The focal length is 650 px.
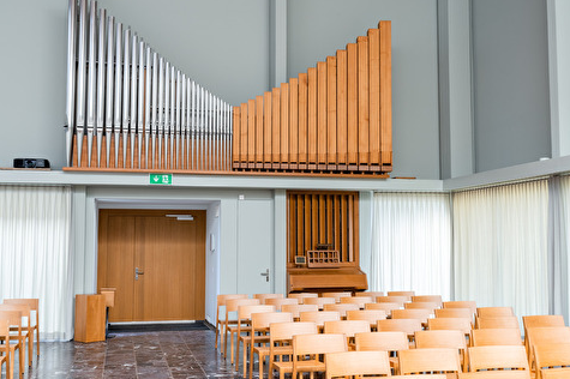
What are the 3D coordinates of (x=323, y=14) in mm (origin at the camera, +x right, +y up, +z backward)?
(810, 3676, -13627)

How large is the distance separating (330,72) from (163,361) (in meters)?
6.04

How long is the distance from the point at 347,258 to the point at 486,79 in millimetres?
4543

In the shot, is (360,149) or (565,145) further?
(360,149)

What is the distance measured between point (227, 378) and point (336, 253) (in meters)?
4.97

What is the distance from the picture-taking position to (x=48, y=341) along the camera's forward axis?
11.4m

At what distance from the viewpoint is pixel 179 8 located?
13.0 meters

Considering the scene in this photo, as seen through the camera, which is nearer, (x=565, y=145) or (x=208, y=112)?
(x=565, y=145)

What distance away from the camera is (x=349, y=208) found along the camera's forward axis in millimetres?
12849

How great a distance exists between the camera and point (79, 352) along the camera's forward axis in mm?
10144

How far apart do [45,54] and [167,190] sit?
11.2 feet

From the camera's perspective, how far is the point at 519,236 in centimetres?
1093

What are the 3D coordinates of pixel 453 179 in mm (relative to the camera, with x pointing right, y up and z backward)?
(3288, 199, -12614)

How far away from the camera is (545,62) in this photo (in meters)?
11.1

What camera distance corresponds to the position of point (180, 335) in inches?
466

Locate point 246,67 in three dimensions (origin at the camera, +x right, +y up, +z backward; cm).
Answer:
(-78, 247, -1317)

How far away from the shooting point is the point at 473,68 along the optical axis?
1342 cm

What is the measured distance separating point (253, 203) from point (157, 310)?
348 cm

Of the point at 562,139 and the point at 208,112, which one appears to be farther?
the point at 208,112

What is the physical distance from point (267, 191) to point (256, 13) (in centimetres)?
370

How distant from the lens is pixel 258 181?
12.1 meters
